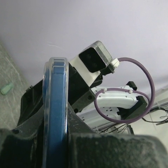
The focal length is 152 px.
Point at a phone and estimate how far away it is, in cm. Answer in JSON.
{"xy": [56, 98], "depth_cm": 7.8}
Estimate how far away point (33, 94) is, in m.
0.245
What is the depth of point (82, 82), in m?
0.249
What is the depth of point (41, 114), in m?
0.104
